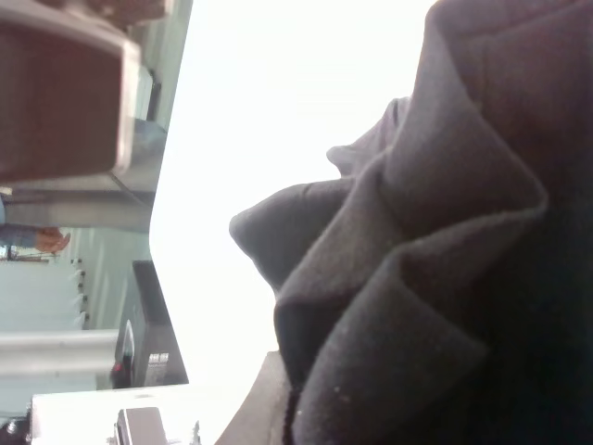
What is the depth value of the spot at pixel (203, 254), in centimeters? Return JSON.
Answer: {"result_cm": 43.6}
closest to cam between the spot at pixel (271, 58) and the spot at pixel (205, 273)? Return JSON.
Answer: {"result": "spot at pixel (271, 58)"}
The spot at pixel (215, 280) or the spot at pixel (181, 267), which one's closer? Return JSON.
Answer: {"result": "spot at pixel (215, 280)"}
